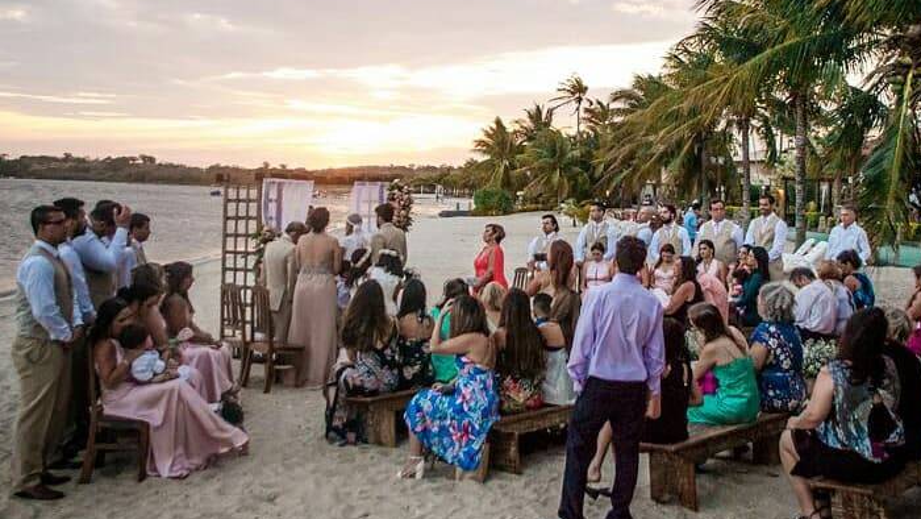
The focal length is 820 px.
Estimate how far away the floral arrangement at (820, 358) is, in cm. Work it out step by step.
Opposite edges: (814, 339), (814, 378)
Real size ≈ 34.2 cm
Size in the image = 378 - 339 = 39 px
Distance from the camera = focal length · real size / size in the image = 820 · 34.2 / 39 = 719.1 cm
